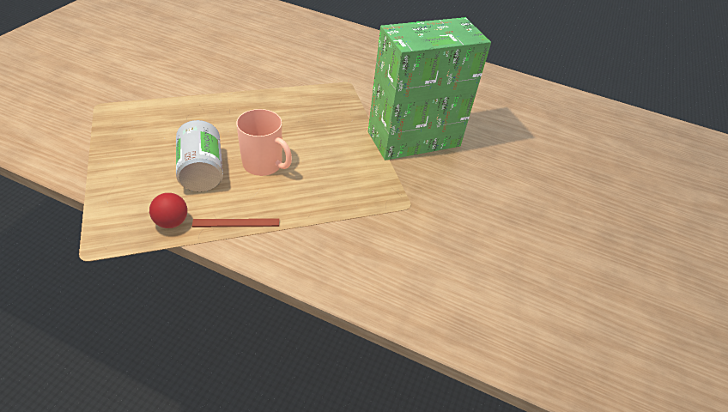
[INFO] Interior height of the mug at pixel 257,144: 3.5 inches
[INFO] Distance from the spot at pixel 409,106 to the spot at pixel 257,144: 10.7 inches
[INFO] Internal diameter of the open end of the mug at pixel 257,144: 2.9 inches
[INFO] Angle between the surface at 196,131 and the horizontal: 2°
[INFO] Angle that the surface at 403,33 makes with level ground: 0°
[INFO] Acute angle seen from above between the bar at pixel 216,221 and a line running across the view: 5°
